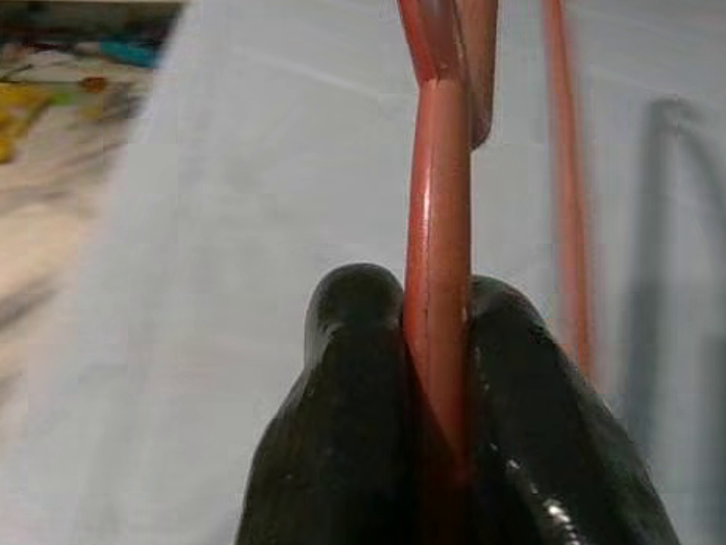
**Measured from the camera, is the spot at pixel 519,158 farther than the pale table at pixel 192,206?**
yes

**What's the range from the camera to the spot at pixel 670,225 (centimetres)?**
About 25.4 centimetres from the camera.

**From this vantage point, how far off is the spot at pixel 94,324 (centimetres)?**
It's roughly 19.9 centimetres from the lens.

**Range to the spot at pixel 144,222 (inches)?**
Looks like 9.6 inches.

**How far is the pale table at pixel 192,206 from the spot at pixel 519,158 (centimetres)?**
About 14.8 centimetres.

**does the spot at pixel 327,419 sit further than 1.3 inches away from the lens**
yes

